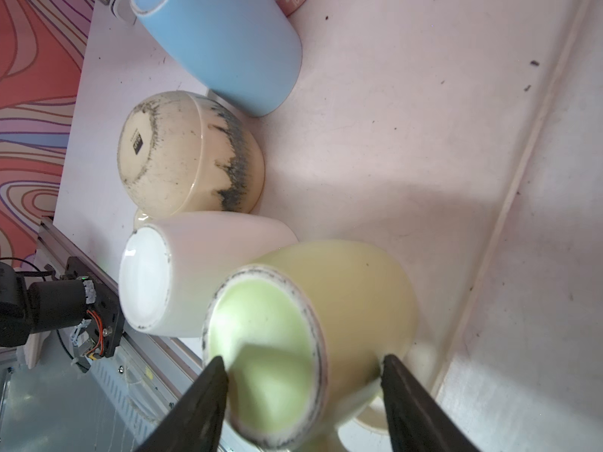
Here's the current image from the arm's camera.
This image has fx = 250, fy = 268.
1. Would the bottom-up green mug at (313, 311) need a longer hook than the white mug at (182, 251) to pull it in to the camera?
No
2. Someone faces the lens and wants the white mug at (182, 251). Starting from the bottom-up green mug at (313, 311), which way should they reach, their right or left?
Right
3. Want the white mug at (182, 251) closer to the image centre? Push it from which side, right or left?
Left
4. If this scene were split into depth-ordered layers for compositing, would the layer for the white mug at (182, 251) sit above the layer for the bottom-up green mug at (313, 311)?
No
